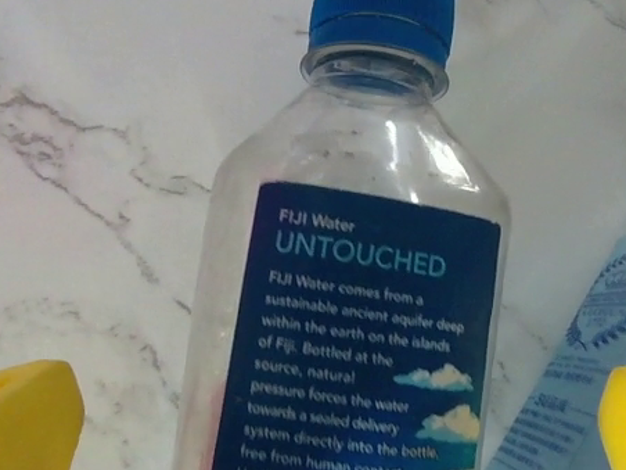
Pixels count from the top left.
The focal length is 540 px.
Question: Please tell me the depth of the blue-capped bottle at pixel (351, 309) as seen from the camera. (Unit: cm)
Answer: 8.5 centimetres.

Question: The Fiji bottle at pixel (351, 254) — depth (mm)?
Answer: 86 millimetres.

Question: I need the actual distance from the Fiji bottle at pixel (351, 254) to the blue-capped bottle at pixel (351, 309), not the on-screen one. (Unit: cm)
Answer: 0.9 centimetres.

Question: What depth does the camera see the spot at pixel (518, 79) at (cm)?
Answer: 15.2 centimetres.

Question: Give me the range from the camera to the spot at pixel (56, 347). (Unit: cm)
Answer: 12.7 centimetres.

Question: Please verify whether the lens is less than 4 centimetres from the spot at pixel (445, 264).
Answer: No.

